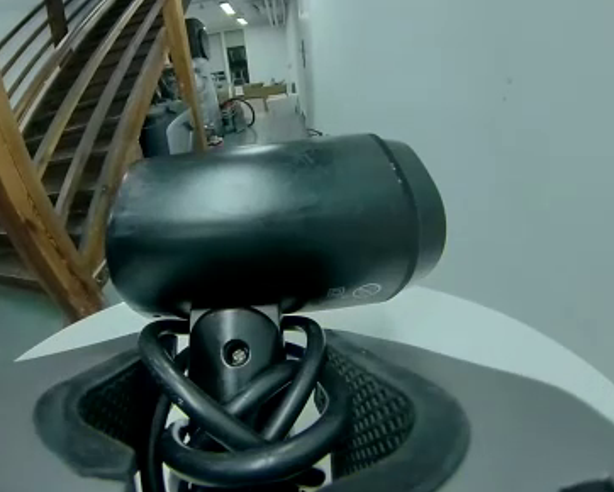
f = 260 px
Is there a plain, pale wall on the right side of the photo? Yes, a plain, pale wall takes up the right side.
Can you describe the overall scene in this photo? A dark cylindrical device on a mount, with thick black cables looped beneath it, fills the foreground. Behind it is an indoor space with a wooden staircase on the left, a pale wall on the right and a corridor leading to a lit area with some furniture and equipment.
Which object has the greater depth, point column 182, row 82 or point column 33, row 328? point column 182, row 82
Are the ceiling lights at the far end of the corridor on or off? The ceiling lights are on.
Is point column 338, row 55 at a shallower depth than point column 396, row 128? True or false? false
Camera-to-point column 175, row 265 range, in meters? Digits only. 0.081
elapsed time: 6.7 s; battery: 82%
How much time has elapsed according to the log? The elapsed time is 6.7 s.
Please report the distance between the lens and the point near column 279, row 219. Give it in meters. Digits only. 0.084
